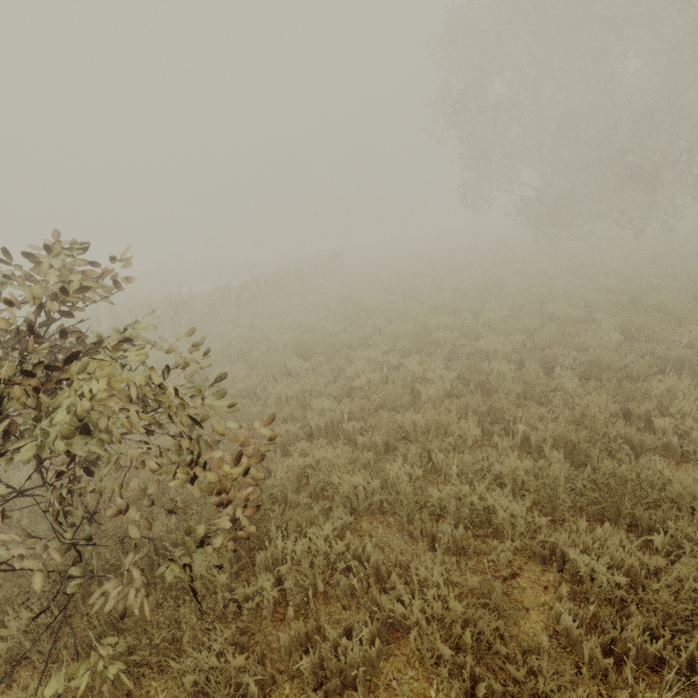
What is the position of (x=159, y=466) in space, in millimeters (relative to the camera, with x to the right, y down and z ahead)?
(-1852, 1148, 3416)

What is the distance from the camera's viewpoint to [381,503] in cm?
445

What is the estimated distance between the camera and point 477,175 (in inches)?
1052

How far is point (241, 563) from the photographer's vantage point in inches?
144

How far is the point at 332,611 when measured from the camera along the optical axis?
11.0 ft

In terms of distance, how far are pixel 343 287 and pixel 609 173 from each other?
1599 cm

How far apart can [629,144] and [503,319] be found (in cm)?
1585

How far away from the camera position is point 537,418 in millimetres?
5543

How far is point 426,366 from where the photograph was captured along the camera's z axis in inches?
301

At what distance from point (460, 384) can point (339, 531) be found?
150 inches

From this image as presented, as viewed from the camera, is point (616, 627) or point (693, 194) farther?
point (693, 194)

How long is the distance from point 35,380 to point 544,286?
14.0m

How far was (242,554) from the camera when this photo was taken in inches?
152

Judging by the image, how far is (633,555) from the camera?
3.06m

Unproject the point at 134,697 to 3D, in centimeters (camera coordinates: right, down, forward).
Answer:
(-178, 289, 290)

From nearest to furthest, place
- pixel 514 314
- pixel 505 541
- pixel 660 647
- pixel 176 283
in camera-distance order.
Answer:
1. pixel 660 647
2. pixel 505 541
3. pixel 514 314
4. pixel 176 283

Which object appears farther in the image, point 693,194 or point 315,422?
point 693,194

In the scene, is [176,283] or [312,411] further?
[176,283]

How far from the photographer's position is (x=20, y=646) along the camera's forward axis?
10.00 ft

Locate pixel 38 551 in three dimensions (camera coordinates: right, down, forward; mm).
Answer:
(-2464, 1607, 2771)

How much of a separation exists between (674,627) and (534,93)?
28001 millimetres

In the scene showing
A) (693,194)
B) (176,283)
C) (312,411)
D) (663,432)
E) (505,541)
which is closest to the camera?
(505,541)

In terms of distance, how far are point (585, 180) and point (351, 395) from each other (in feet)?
69.6
